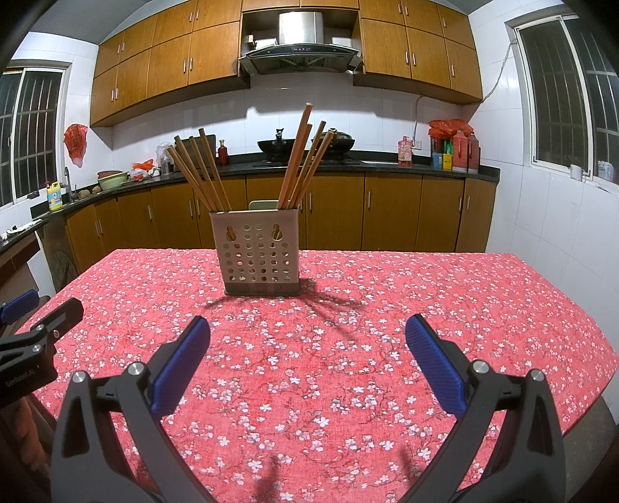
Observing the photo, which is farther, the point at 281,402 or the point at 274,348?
the point at 274,348

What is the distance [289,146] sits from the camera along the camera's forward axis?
1.530 m

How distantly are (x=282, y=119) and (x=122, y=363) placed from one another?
200.6cm

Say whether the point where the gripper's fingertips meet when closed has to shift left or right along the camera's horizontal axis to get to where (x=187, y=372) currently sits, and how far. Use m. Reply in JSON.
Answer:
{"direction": "left", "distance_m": 0.050}

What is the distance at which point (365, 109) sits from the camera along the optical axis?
174.2 cm

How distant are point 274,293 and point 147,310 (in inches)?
8.79

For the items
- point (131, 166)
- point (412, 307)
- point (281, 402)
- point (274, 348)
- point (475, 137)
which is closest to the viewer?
point (281, 402)

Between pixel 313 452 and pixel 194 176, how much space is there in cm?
35.3

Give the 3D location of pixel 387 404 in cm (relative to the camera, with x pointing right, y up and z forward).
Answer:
(8.0, -15.3, 19.4)

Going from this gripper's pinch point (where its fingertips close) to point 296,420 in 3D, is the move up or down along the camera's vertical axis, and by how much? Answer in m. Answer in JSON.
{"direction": "down", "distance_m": 0.122}

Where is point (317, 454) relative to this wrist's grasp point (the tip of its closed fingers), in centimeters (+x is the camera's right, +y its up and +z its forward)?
(0.6, -13.8, 2.1)

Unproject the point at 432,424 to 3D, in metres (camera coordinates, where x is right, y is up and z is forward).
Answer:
(0.121, -0.168, 0.162)

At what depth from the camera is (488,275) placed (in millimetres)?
421

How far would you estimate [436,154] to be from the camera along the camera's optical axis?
1.727 meters

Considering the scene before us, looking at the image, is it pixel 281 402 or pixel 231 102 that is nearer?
pixel 281 402

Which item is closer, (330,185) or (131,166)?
(330,185)

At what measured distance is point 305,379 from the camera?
0.232 metres

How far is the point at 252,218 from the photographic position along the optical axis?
12.89 inches

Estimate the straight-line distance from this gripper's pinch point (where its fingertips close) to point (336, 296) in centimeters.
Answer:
25.7

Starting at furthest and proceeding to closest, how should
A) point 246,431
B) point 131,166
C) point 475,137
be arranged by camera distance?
point 131,166 → point 475,137 → point 246,431

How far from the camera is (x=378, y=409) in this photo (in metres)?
0.190

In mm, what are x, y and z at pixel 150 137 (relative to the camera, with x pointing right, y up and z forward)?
(-1545, 1121, 1749)

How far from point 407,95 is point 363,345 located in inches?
87.71

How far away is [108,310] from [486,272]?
786 mm

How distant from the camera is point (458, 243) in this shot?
5.335ft

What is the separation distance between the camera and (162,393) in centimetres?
5.6

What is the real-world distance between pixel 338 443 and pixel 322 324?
0.173 meters
